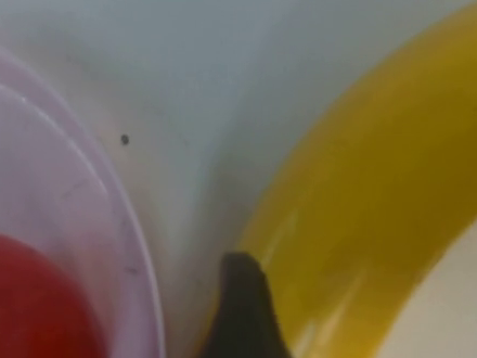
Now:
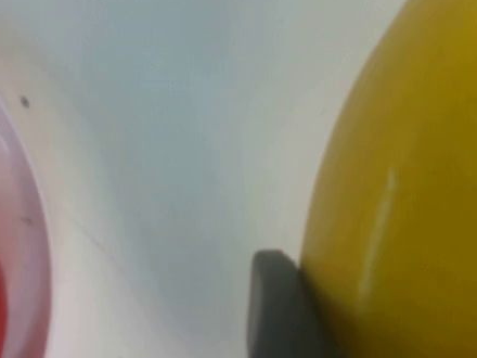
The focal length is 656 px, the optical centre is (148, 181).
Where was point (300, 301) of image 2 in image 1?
on the gripper
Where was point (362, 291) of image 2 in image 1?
moved
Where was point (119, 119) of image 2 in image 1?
[231, 150]
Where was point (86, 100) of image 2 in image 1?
[190, 130]
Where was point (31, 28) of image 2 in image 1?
[126, 53]
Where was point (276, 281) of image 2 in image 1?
on the gripper
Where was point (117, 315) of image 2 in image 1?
out of view
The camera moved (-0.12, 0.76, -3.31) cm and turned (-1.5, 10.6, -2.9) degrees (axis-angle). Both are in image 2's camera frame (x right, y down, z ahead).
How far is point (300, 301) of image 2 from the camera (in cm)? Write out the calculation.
In image 1: it moves with the camera, so can't triangulate
Estimated depth ≈ 9.6 cm
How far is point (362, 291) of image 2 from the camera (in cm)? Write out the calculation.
In image 1: it moved, so can't triangulate
Estimated depth ≈ 8.8 cm
